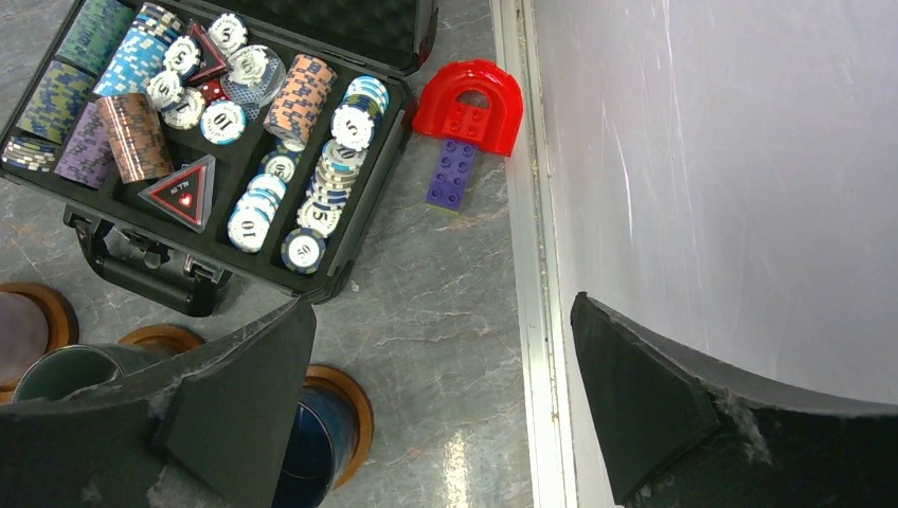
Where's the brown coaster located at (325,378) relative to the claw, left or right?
Left.

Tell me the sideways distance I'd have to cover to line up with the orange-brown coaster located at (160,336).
26.0 cm to the left.

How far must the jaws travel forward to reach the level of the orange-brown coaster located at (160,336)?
12.4 cm.

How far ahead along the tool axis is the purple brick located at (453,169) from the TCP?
24.5 cm.

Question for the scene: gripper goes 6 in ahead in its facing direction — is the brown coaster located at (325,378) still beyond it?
No.

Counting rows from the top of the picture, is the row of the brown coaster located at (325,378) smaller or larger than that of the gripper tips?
Larger.

